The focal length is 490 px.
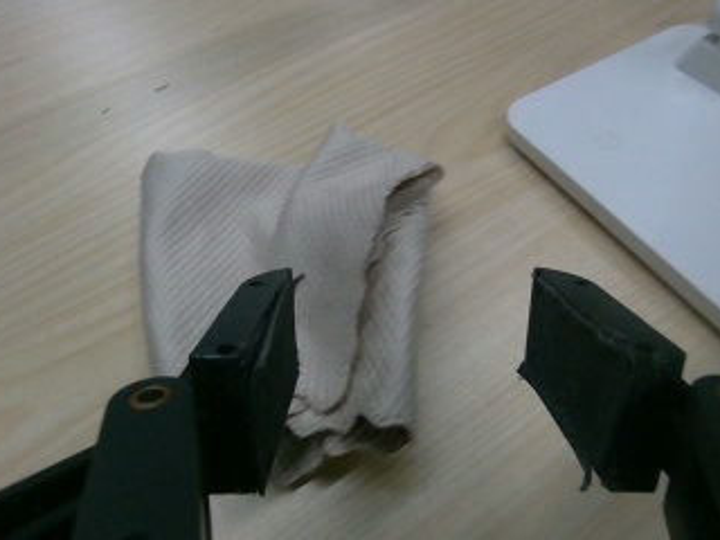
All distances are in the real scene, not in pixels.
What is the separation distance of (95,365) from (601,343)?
0.172 m

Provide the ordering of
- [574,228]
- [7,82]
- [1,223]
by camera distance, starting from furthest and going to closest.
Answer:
[7,82] → [1,223] → [574,228]

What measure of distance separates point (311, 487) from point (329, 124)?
0.172 metres

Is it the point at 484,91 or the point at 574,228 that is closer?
the point at 574,228

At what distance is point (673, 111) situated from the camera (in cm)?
21.1

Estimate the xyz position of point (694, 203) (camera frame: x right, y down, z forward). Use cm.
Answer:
(12.8, -2.5, 18.2)

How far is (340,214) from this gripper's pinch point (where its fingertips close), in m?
0.066

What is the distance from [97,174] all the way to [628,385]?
248 mm

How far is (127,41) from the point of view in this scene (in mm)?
314

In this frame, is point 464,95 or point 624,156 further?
point 464,95

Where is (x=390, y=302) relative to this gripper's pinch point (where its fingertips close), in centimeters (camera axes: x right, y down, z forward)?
(-0.2, 0.3, 4.9)

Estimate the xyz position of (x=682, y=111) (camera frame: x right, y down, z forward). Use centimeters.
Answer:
(14.2, -7.0, 21.0)

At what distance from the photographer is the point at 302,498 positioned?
14.7 centimetres

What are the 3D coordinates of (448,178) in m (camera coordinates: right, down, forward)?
(0.040, -0.041, 0.219)

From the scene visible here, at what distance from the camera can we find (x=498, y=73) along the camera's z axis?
26.2cm

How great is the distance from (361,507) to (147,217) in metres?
0.136

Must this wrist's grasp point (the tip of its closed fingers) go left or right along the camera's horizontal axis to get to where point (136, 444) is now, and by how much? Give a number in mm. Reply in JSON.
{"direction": "left", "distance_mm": 39}

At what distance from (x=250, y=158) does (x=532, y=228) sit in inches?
5.31

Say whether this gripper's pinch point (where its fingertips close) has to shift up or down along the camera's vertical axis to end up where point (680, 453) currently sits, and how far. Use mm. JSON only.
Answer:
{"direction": "down", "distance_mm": 18}

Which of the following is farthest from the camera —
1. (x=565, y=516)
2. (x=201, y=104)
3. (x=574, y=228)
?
(x=201, y=104)

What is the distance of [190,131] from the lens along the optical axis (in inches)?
10.04

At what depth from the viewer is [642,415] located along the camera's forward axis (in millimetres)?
70

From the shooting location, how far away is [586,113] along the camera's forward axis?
217 millimetres

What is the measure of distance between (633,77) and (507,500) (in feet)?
0.654

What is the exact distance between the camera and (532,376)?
0.098m

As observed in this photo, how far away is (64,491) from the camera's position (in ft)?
0.211
